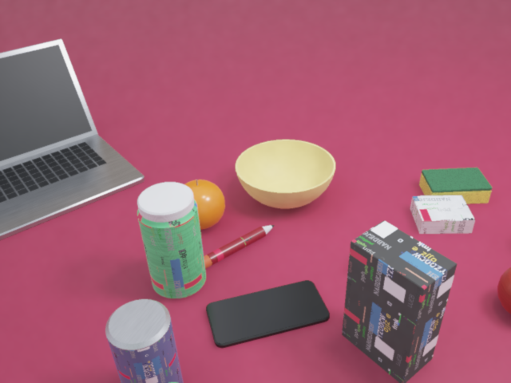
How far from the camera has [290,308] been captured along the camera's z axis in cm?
67.1

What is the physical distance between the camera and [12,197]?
90.0 centimetres

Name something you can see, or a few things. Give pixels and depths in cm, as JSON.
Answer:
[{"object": "jar", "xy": [172, 239], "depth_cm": 63.6}, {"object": "can", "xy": [144, 343], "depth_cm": 49.4}]

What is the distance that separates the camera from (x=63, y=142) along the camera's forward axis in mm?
1053

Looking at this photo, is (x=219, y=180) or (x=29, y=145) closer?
(x=219, y=180)

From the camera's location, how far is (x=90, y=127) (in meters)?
1.081

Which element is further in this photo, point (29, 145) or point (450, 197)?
point (29, 145)

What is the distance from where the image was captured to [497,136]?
1.043 metres

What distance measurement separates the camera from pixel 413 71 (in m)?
1.340

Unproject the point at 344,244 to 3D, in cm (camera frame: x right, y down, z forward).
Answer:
(13.9, 8.3, 78.4)

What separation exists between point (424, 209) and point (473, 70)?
2.301 ft

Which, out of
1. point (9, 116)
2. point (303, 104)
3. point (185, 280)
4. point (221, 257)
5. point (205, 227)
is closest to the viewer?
point (185, 280)

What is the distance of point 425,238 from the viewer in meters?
0.789

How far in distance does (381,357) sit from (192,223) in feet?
0.923

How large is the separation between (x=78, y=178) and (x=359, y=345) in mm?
604

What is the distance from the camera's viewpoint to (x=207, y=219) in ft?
2.587

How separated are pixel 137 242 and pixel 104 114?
50.0 centimetres

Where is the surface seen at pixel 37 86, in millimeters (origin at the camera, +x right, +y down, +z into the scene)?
(-442, -213, 1020)
